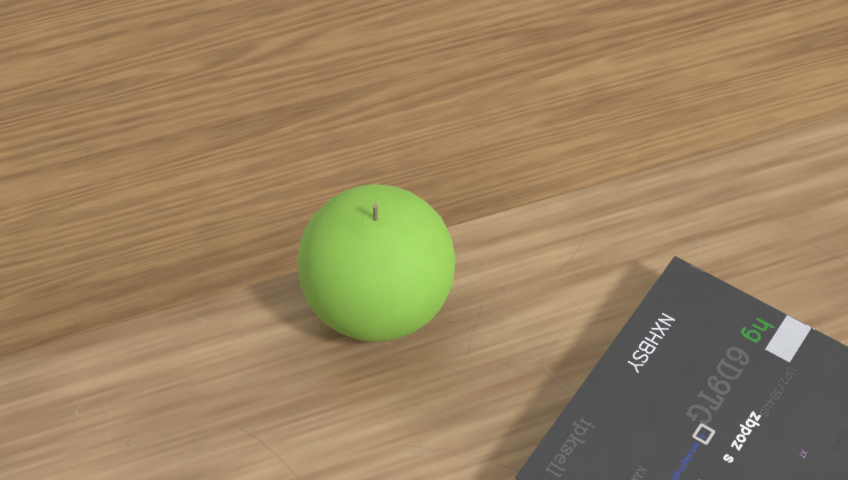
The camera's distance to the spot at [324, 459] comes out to 71 centimeters.
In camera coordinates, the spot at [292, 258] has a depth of 192 centimeters.
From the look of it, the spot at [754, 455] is 69 centimeters from the camera.
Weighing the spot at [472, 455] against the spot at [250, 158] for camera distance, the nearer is the spot at [472, 455].
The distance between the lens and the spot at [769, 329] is 73 centimeters.
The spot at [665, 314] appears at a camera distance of 73 centimeters.
